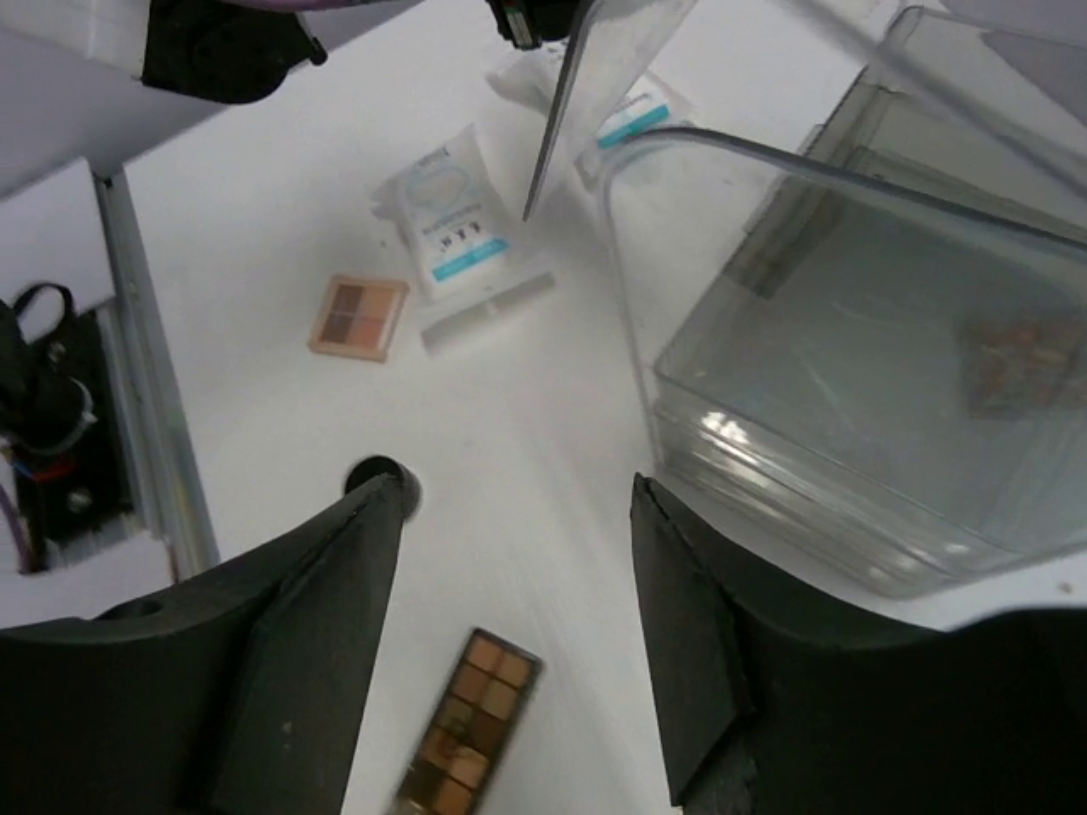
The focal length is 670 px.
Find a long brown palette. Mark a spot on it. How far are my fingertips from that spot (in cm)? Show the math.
Where the fingertips would meet: pixel (515, 491), depth ~ 14.9 cm
Long brown palette: pixel (469, 722), depth ~ 41.2 cm
Forward = object depth - fingertip depth = 41.2 - 14.9 = 26.3 cm
Right of the fingertips ~ -4.0 cm
Down from the fingertips ~ 17.3 cm
Straight-line distance = sqrt(forward**2 + right**2 + down**2) = sqrt(26.3**2 + (-4.0)**2 + 17.3**2) = 31.7 cm
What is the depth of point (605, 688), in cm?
40.6
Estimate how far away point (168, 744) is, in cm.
6.0
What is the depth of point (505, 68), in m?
0.606
